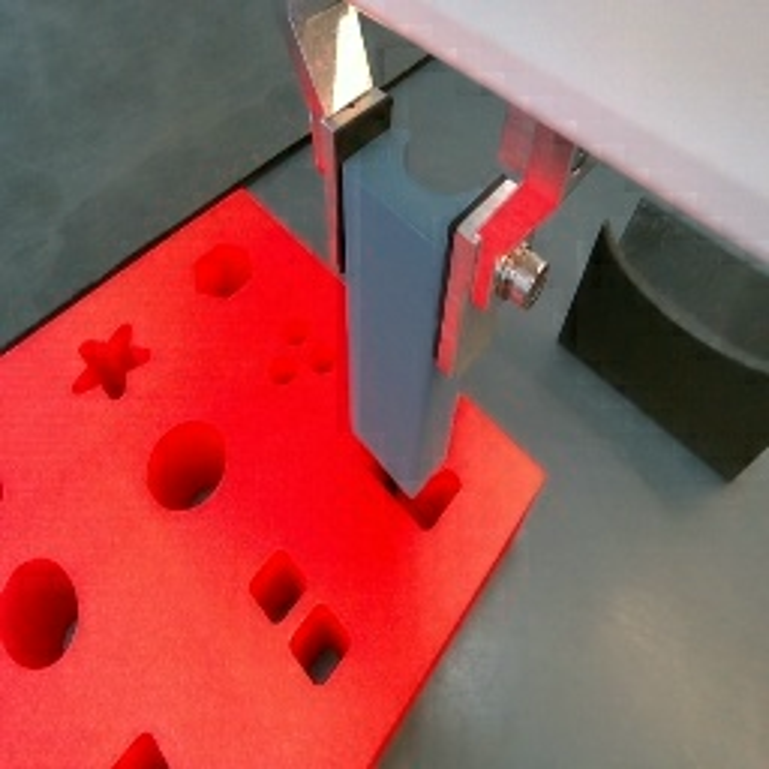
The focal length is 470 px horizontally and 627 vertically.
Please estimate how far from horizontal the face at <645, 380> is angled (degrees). 88
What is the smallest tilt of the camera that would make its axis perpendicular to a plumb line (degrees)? 53
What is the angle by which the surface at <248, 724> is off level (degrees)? 2
